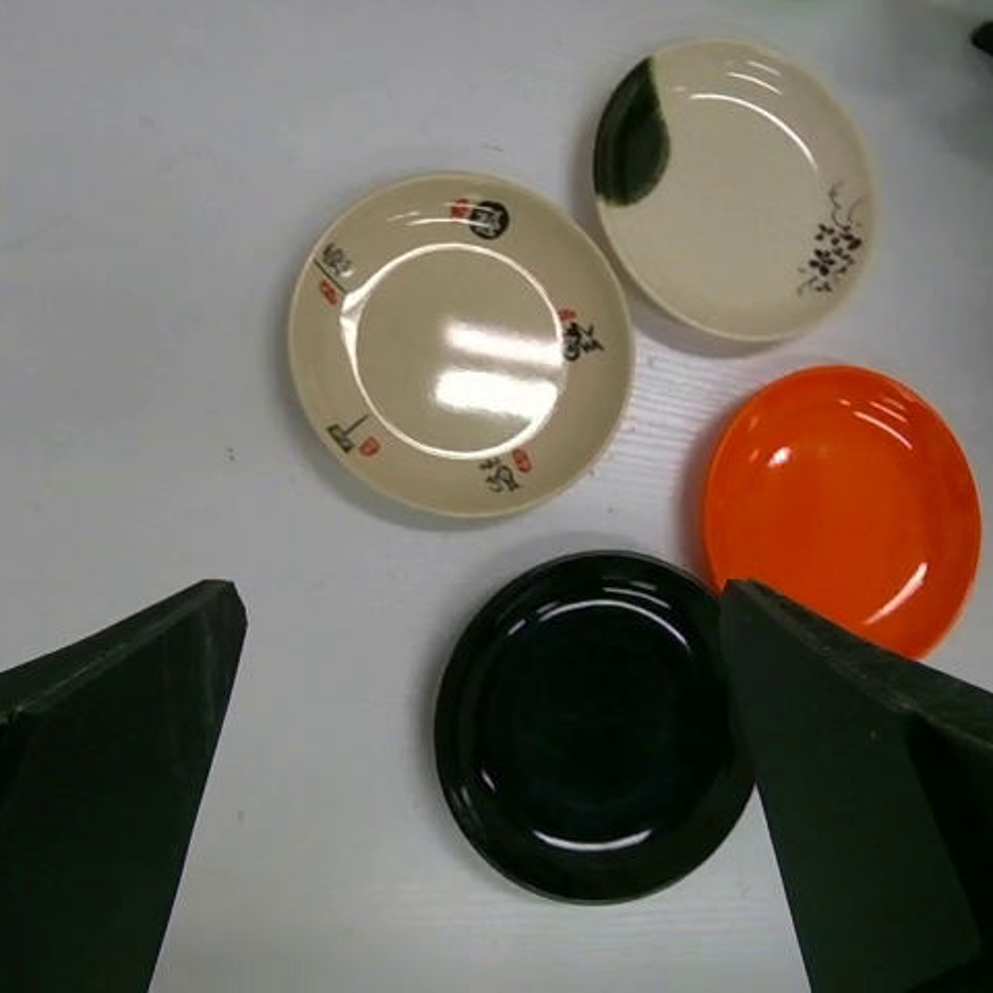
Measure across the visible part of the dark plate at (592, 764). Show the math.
Physical size ≈ 14.7 cm
Edge pixels: (552, 560), (620, 901)
Size in the image = √((620 - 552)² + (901 - 560)²) = 348 px
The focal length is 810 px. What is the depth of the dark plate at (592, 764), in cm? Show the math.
Distance from the camera = focal length · physical size / size in the image = 810 · 14.7 / 348 = 34.2 cm
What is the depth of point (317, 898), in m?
0.327
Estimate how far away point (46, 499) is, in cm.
31.7
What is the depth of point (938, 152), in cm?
43.2
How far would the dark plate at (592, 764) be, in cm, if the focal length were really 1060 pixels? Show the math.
Distance from the camera = focal length · physical size / size in the image = 1060 · 14.7 / 348 = 44.8 cm
